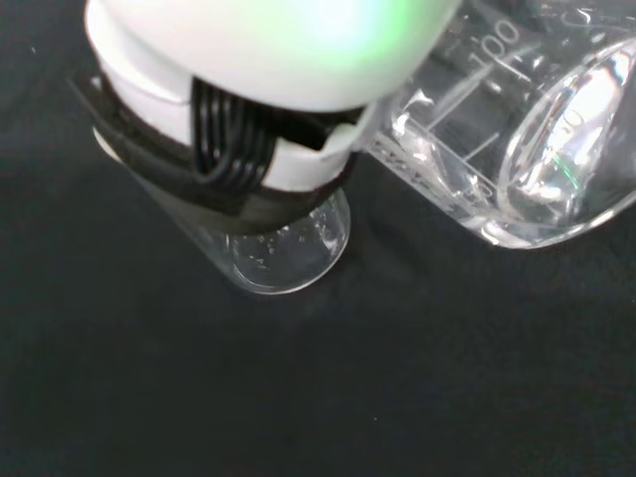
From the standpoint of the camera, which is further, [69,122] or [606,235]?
[69,122]

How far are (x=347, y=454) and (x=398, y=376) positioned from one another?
0.112 feet

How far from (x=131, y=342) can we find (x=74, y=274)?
0.05 metres

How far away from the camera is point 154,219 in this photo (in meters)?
0.30

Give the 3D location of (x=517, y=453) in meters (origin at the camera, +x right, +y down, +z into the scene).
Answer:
(0.066, 0.072, 0.206)

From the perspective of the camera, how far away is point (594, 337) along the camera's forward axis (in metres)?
0.22

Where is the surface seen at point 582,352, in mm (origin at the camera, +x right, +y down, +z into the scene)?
(93, 40, 217)

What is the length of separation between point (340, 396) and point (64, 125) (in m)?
0.23

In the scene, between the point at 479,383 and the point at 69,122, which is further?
the point at 69,122

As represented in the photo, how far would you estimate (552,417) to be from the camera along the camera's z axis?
0.21 m

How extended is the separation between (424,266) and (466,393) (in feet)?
0.18

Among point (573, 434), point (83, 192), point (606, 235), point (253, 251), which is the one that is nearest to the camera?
point (573, 434)

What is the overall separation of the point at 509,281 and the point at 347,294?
0.06m

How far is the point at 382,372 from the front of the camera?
0.23m

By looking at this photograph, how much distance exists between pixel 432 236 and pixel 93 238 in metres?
0.17

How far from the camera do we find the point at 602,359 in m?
0.21

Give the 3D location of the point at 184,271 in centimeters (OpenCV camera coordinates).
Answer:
(-6.2, 1.5, 27.7)

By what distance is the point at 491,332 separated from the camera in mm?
229

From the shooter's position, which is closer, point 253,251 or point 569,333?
point 569,333

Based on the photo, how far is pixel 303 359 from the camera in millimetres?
241

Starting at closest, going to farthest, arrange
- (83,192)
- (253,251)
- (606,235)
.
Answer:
(606,235) < (253,251) < (83,192)

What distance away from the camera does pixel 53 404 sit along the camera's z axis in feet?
0.85

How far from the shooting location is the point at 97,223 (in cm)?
30.6
